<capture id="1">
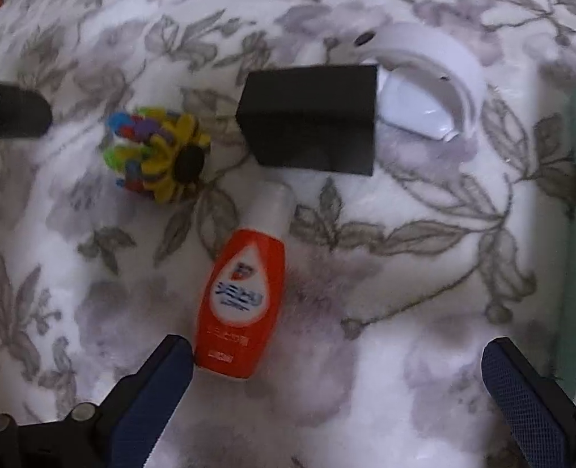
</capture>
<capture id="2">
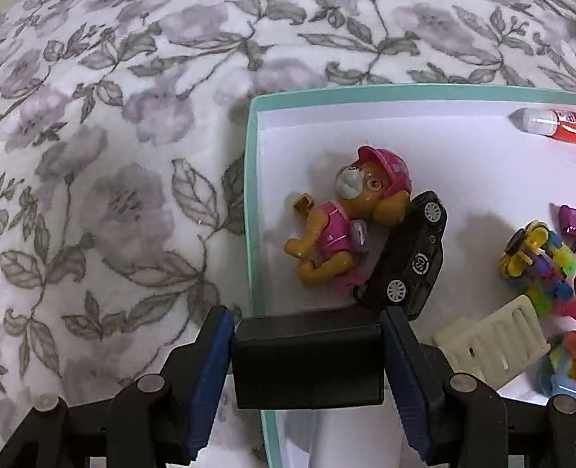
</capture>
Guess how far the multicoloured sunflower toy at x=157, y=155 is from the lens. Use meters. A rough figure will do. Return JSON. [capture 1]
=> {"answer_m": 0.13}
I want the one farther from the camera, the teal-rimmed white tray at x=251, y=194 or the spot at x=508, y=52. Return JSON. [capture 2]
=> {"answer": "spot at x=508, y=52"}
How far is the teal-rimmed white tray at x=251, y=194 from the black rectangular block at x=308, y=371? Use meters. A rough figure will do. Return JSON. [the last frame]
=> {"answer_m": 0.10}
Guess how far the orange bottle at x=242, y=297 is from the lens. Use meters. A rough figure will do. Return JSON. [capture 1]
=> {"answer_m": 0.12}
